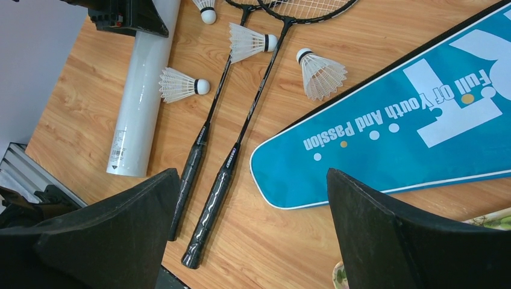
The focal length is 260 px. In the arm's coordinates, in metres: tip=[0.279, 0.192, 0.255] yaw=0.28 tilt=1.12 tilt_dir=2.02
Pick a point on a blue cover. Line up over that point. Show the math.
Blue cover: at (414, 133)
Going straight down, the gripper lands at: (307, 188)
Offset right in the picture ≈ 0.134 m
Offset up in the picture ≈ 0.061 m
Picture right, in the arm's axes = (cos(yaw), sin(yaw)) = (cos(0.28), sin(0.28)) = (0.961, 0.276)
Picture up, in the arm's axes = (-sin(yaw), cos(yaw)) = (-0.276, 0.961)
Move = offset right × picture right + offset up × picture up = 0.134 × (0.961, 0.276) + 0.061 × (-0.276, 0.961) = (0.112, 0.096) m
Goal = tip + move = (0.279, 0.192) + (0.112, 0.096) = (0.391, 0.288) m
Length of the move = √(0.112² + 0.096²) = 0.148 m
Already lined up (within 0.02 m)? 0.148 ≥ 0.02, so no
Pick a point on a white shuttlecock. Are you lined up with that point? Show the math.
White shuttlecock: at (323, 72)
Going straight down, the gripper lands at: (307, 188)
Offset right in the picture ≈ 0.035 m
Offset up in the picture ≈ 0.150 m
Picture right, in the arm's axes = (cos(yaw), sin(yaw)) = (cos(0.28), sin(0.28)) = (0.961, 0.276)
Picture up, in the arm's axes = (-sin(yaw), cos(yaw)) = (-0.276, 0.961)
Move = offset right × picture right + offset up × picture up = 0.035 × (0.961, 0.276) + 0.150 × (-0.276, 0.961) = (-0.008, 0.154) m
Goal = tip + move = (0.279, 0.192) + (-0.008, 0.154) = (0.271, 0.346) m
Length of the move = √((-0.008)² + 0.154²) = 0.154 m
Lined up (within 0.02 m)? 0.154 ≥ 0.02, so no
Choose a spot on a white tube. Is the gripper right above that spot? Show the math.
White tube: at (134, 133)
Going straight down, the gripper lands at: (307, 188)
Offset right in the picture ≈ -0.282 m
Offset up in the picture ≈ 0.096 m
Picture right, in the arm's axes = (cos(yaw), sin(yaw)) = (cos(0.28), sin(0.28)) = (0.961, 0.276)
Picture up, in the arm's axes = (-sin(yaw), cos(yaw)) = (-0.276, 0.961)
Move = offset right × picture right + offset up × picture up = -0.282 × (0.961, 0.276) + 0.096 × (-0.276, 0.961) = (-0.297, 0.014) m
Goal = tip + move = (0.279, 0.192) + (-0.297, 0.014) = (-0.018, 0.206) m
Length of the move = √((-0.297)² + 0.014²) = 0.297 m
Lined up (within 0.02 m)? 0.297 ≥ 0.02, so no
